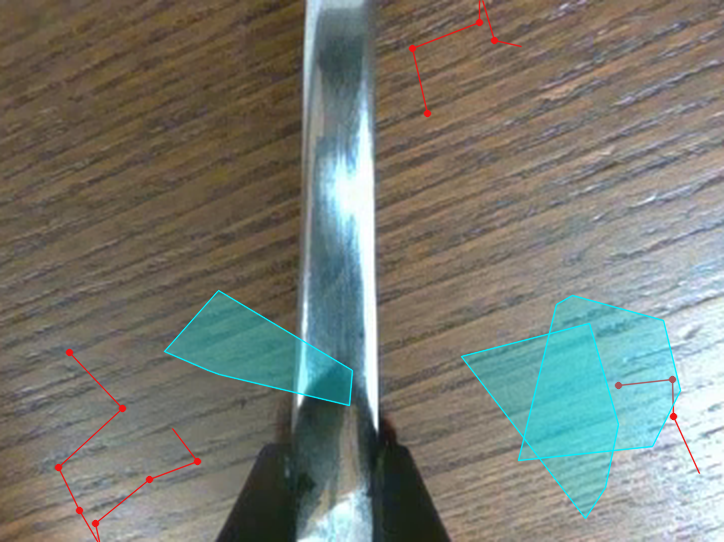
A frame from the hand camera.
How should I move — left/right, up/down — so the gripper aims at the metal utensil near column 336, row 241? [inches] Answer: Right 0.0 in, up 1.4 in.
